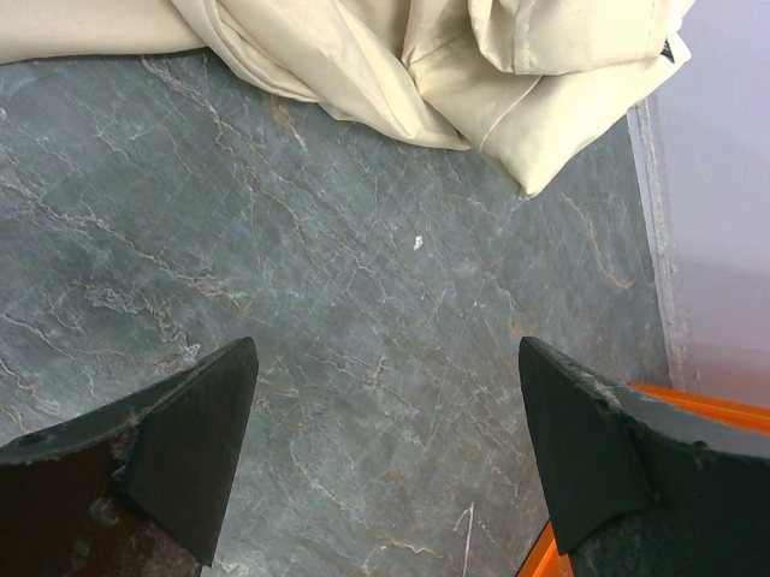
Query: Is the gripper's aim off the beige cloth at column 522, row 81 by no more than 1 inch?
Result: no
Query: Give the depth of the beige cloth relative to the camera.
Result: Estimated at 9.2 inches.
